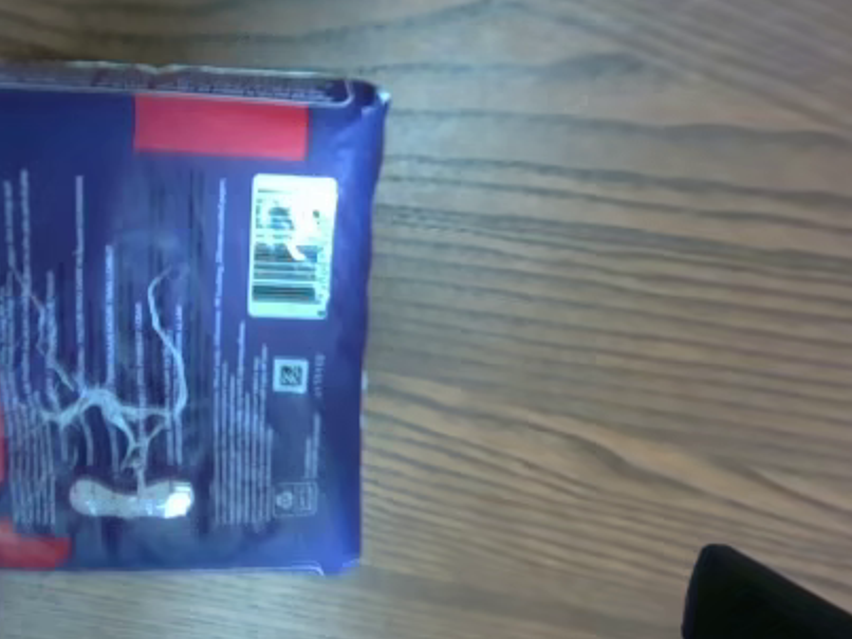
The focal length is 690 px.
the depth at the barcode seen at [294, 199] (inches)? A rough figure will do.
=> 6
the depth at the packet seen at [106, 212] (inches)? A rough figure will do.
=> 6
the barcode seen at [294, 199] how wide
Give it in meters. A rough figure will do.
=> 0.02
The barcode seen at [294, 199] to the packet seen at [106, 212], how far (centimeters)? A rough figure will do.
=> 4
